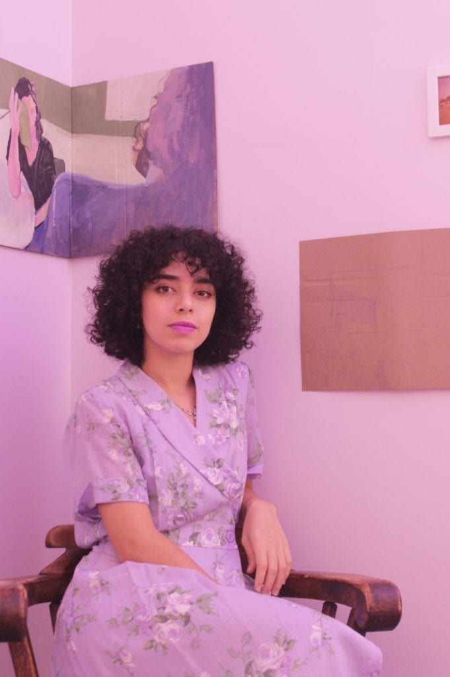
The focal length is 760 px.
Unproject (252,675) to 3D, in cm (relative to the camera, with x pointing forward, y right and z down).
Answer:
(110, 4, 49)

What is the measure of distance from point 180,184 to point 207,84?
0.22 metres

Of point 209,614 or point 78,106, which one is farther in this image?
point 78,106

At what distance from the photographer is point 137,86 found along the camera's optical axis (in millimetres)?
1710

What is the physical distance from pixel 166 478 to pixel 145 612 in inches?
9.2

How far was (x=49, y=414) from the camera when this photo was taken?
1697mm

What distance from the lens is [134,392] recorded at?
138cm

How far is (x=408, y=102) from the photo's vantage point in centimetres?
148

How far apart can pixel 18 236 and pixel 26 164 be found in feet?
0.52

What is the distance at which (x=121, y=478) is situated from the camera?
1.27 metres

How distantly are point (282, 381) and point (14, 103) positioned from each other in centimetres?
81

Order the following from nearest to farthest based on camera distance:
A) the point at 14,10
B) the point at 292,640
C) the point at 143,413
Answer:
1. the point at 292,640
2. the point at 143,413
3. the point at 14,10

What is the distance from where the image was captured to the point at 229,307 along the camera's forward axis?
152 centimetres

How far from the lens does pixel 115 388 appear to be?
4.51 ft

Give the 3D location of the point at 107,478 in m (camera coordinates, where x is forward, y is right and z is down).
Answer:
(1.27, -0.20, 0.23)

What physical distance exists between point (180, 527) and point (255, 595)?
21 cm

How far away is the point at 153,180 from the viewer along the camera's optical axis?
66.0 inches

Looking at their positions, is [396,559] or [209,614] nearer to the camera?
[209,614]

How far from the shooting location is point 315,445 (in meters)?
1.53

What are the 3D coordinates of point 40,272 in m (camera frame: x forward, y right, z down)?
(1.68, -0.41, -0.15)

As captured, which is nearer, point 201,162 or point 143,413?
point 143,413

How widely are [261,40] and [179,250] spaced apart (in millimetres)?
530

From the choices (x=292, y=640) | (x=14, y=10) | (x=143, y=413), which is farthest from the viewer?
(x=14, y=10)
